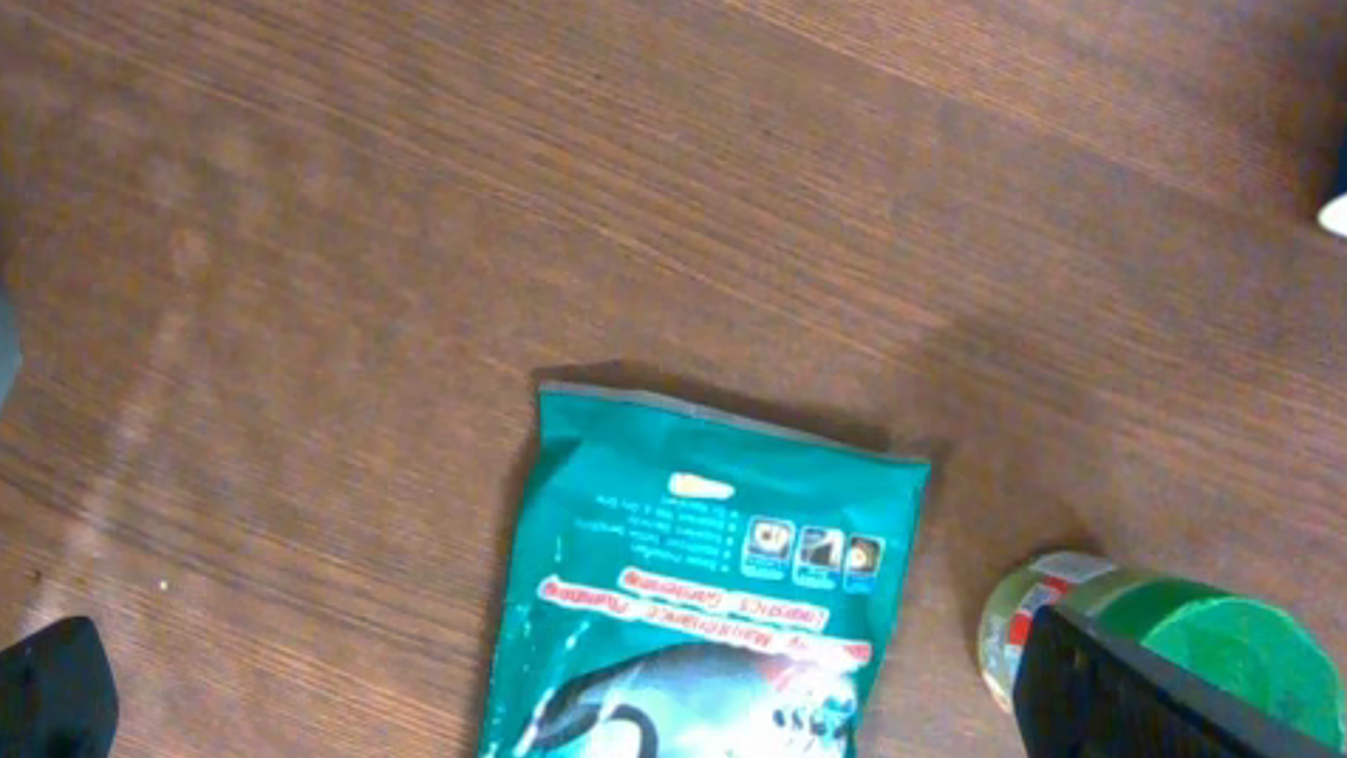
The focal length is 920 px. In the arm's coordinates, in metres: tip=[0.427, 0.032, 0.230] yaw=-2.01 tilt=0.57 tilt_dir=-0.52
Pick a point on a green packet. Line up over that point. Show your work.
Green packet: pixel (717, 527)
Going straight down, the gripper lands at: (536, 507)
Offset right in the image ≈ 0.060 m
Offset up in the image ≈ -0.006 m
Image right, in the arm's axes = (cos(yaw), sin(yaw)) = (cos(-2.01), sin(-2.01)) = (-0.425, -0.905)
Image up, in the arm's axes = (-sin(yaw), cos(yaw)) = (0.905, -0.425)
Move = offset right × image right + offset up × image up = 0.060 × (-0.425, -0.905) + (-0.006) × (0.905, -0.425) = (-0.031, -0.052) m
Goal = tip + move = (0.427, 0.032) + (-0.031, -0.052) = (0.396, -0.020) m
Distance to move = √((-0.031)² + (-0.052)²) = 0.061 m
Lined up already (within 0.02 m)? 0.061 ≥ 0.02, so no
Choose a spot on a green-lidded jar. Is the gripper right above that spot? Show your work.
Green-lidded jar: pixel (1232, 637)
Going straight down, the gripper lands at: (536, 507)
Offset right in the image ≈ 0.195 m
Offset up in the image ≈ -0.031 m
Image right, in the arm's axes = (cos(yaw), sin(yaw)) = (cos(-2.01), sin(-2.01)) = (-0.425, -0.905)
Image up, in the arm's axes = (-sin(yaw), cos(yaw)) = (0.905, -0.425)
Move = offset right × image right + offset up × image up = 0.195 × (-0.425, -0.905) + (-0.031) × (0.905, -0.425) = (-0.111, -0.163) m
Goal = tip + move = (0.427, 0.032) + (-0.111, -0.163) = (0.316, -0.131) m
Distance to move = √((-0.111)² + (-0.163)²) = 0.197 m
Lined up (within 0.02 m)? 0.197 ≥ 0.02, so no
